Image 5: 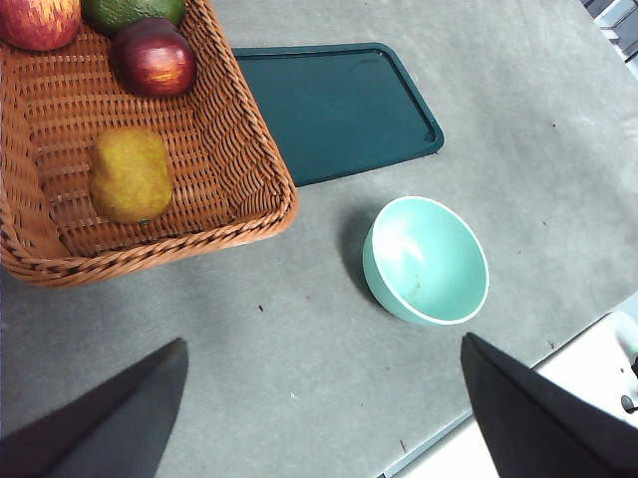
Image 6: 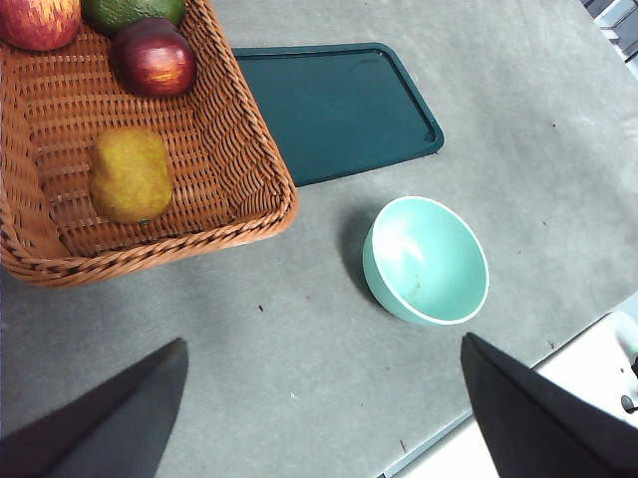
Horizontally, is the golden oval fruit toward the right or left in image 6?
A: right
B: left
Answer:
B
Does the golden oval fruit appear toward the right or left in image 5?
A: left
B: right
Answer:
A
